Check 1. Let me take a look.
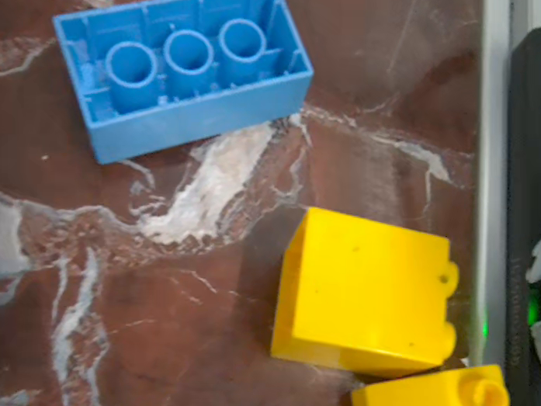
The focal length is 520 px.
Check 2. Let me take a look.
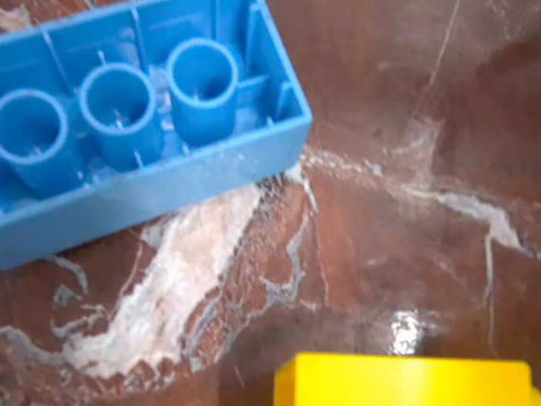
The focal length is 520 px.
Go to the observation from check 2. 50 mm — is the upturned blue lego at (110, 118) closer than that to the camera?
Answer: nope
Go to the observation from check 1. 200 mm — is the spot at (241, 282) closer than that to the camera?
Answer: yep
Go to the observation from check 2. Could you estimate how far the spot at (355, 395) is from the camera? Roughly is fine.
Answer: Looks like 76 mm.
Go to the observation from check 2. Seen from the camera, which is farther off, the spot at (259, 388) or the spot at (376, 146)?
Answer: It would be the spot at (376, 146).
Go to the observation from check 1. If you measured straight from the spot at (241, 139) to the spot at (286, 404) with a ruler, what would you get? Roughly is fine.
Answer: I get 79 mm.
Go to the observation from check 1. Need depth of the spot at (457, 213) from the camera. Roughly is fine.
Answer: The spot at (457, 213) sits about 176 mm away.
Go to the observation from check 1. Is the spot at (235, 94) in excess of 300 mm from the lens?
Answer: nope
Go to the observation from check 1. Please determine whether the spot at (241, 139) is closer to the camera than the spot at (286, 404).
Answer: nope
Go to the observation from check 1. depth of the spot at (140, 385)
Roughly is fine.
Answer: About 138 mm.
